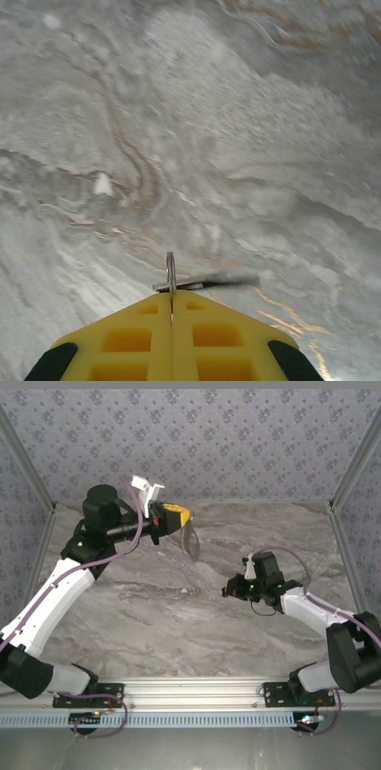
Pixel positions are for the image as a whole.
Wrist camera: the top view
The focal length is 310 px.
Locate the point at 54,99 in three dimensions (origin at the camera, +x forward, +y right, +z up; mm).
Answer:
(280, -126, 85)

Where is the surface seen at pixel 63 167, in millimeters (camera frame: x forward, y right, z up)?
(270, -114, 20)

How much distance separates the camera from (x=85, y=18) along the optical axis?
0.256m

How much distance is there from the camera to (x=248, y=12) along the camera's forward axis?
172 mm

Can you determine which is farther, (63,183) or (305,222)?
(63,183)

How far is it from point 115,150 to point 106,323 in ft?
0.574

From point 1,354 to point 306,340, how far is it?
347 millimetres

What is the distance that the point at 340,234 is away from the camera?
145 millimetres

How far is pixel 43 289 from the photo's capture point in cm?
28.6

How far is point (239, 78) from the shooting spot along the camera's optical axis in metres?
0.174

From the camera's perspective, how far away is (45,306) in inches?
11.14

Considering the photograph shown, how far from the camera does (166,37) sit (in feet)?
0.673

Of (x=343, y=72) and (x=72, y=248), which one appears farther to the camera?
(x=72, y=248)

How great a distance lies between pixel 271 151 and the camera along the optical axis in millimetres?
164

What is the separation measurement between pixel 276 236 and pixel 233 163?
0.149 ft

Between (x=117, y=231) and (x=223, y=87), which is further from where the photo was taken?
(x=117, y=231)

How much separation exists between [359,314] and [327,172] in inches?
2.52
